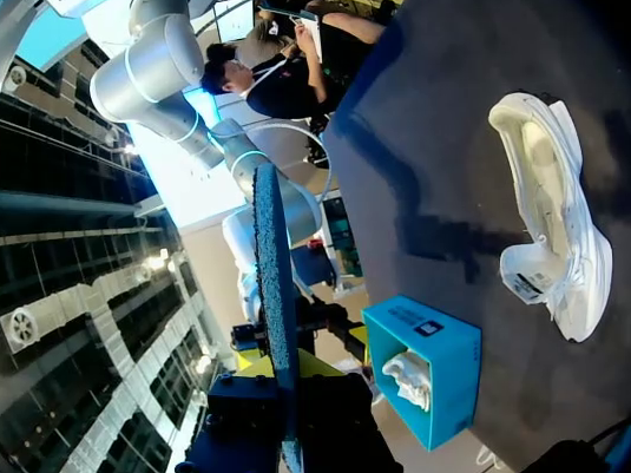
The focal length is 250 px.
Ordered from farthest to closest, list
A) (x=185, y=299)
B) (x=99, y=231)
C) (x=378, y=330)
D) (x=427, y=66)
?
(x=185, y=299), (x=99, y=231), (x=378, y=330), (x=427, y=66)

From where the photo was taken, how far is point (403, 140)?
0.512 metres

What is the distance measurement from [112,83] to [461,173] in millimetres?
575

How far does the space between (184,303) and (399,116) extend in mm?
6589

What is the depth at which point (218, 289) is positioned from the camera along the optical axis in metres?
2.347

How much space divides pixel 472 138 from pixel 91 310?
4526 mm

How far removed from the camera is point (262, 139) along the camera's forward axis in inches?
76.29

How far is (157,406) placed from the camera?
3.183 metres

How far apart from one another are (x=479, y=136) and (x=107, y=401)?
4567mm

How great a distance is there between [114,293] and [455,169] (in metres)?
5.084

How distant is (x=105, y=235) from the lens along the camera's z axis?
11.956ft

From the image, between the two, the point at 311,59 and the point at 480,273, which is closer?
the point at 480,273

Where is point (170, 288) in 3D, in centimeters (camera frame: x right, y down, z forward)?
(-364.3, 127.4, 543.0)

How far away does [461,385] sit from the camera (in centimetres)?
39.0

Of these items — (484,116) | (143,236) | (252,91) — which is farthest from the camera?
(143,236)

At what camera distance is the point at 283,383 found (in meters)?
0.073

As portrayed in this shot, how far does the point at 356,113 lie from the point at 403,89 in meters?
0.245

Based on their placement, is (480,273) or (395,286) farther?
(395,286)

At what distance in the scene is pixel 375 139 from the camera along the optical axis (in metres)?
0.624

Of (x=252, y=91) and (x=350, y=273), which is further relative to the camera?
(x=350, y=273)

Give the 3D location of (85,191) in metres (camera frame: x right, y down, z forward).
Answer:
(-4.274, -0.970, 3.148)

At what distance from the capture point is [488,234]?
1.152 feet

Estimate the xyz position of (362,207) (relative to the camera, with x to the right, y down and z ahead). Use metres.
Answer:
(0.166, -0.104, 0.862)
